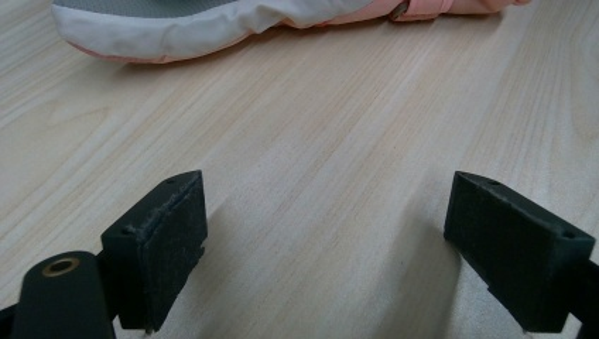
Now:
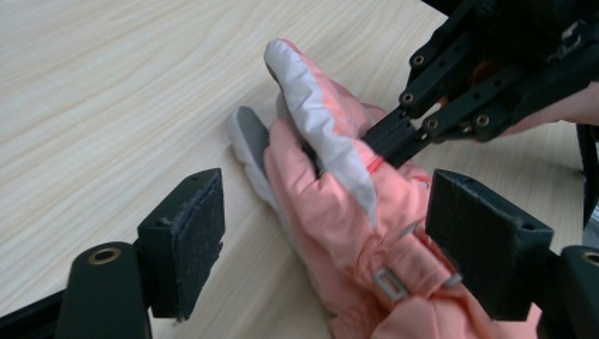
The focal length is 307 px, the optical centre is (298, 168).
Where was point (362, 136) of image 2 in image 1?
moved
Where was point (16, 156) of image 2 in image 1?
out of view
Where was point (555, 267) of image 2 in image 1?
on the gripper
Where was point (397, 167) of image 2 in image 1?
moved
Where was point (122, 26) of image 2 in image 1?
out of view
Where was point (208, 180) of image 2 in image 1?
on the gripper
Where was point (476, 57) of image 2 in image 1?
out of view
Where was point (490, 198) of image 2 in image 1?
on the gripper
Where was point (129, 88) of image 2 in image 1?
out of view
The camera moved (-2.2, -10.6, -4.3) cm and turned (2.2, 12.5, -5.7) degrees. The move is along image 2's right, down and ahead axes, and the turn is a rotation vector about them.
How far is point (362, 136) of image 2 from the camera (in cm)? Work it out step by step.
In image 1: it moved, so can't triangulate
Depth ≈ 17.1 cm
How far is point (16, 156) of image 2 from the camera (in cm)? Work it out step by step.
In image 1: out of view, so can't triangulate
Depth ≈ 17.7 cm
